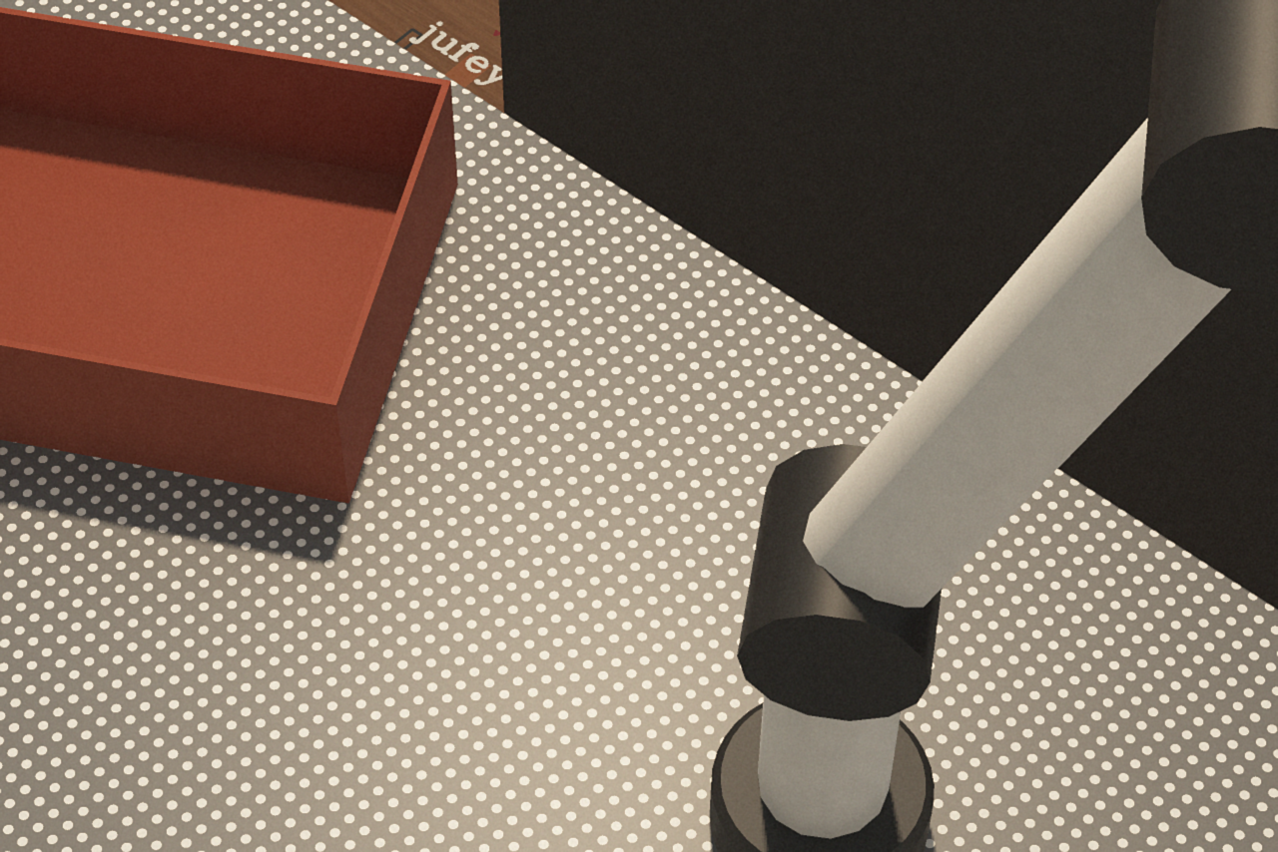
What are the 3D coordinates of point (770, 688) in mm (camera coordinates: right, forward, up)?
(50, 1074, -99)

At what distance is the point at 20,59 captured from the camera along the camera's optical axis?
1.435 m

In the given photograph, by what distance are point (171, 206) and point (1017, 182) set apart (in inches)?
24.42

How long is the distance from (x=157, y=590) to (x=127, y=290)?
0.177 meters

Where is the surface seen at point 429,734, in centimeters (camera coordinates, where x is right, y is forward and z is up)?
(-9.2, 125.1, -13.6)

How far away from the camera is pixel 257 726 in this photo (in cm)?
125.3

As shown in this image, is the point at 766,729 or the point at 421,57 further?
the point at 421,57

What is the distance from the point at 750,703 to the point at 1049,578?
15.5cm

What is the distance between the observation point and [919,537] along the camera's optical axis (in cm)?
100.0

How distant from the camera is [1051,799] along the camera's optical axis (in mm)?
1234

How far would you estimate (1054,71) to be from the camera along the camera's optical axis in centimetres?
172.9

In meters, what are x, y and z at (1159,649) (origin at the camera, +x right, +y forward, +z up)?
(0.235, 1.280, -0.101)

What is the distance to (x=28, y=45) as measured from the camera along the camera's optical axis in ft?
4.676

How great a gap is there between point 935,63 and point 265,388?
0.675m

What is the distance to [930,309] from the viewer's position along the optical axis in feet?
6.494

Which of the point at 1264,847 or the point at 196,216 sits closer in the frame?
the point at 1264,847

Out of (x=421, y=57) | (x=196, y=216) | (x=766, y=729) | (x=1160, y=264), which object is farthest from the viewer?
(x=421, y=57)

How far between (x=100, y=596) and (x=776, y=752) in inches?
13.32

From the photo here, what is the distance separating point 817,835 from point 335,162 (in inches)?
18.26

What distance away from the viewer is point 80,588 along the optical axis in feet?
4.254

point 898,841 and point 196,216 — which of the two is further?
point 196,216

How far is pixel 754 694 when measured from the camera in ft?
4.149

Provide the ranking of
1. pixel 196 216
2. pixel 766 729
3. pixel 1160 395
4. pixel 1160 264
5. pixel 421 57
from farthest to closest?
pixel 421 57
pixel 1160 395
pixel 196 216
pixel 766 729
pixel 1160 264
